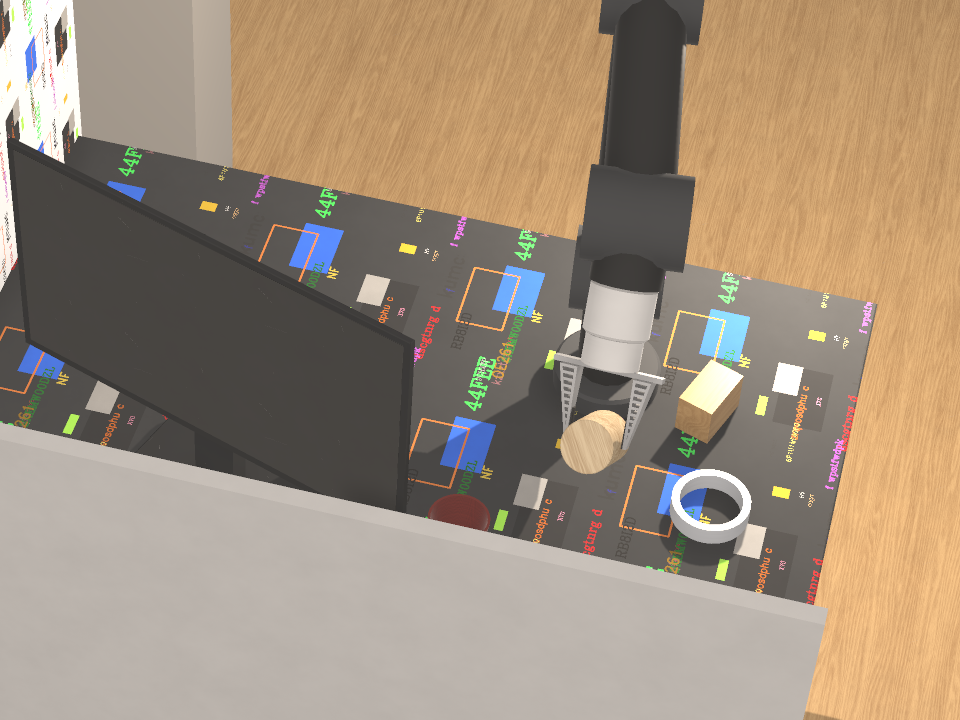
Q1. Find the depth of the monitor at [211, 341]. Measure in feet. Tell me briefly.
A1. Roughly 10.6ft.

Q2. What's the straight distance from the surface at [935, 330] over to the block at [709, 401]? Measure in feet. Tell me briefly.
A2. Estimated: 3.9ft.

Q3. Work out how far the cylinder at [593, 442] is from the camera's viewpoint. Measure in feet. Tell me briefly.
A3. About 10.0ft.

Q4. I'm wondering how far the surface at [157, 374] is from the monitor at [211, 341]. Measure in feet. Answer in a sentence.
A4. It comes to 0.4ft.

Q5. Determine whether the block at [709, 401] is positioned farther from the camera than the surface at [648, 271].
A5. Yes.

